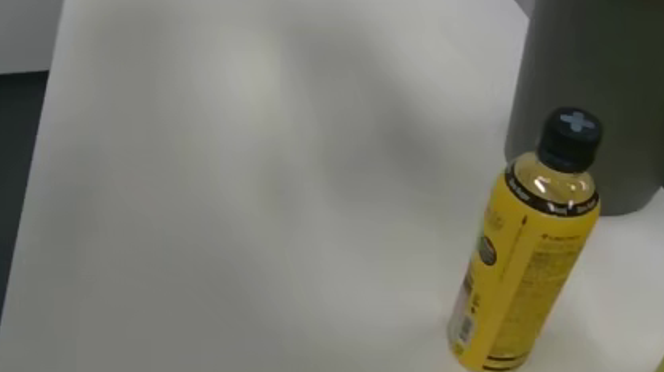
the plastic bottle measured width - 2.3 inches
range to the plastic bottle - 14.6 inches
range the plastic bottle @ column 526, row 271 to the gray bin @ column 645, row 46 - 8.2 inches
